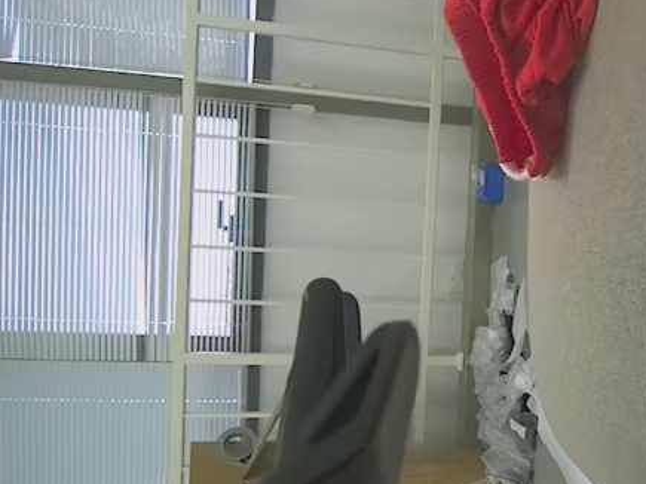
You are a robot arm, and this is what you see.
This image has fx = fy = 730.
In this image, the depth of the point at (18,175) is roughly 239.0 cm.
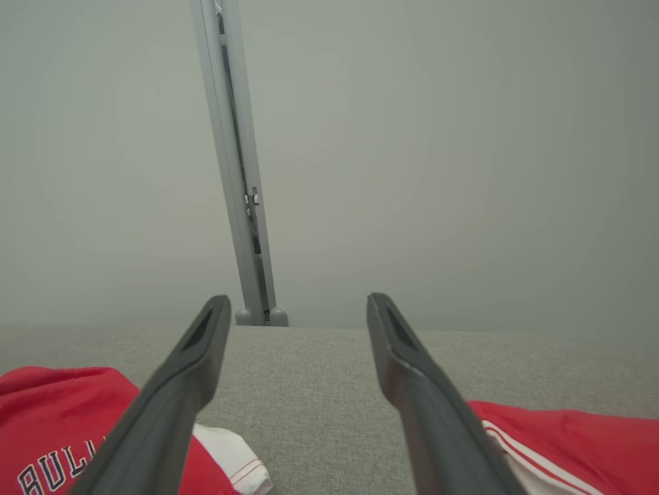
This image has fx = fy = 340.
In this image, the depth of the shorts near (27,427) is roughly 19.2 cm.
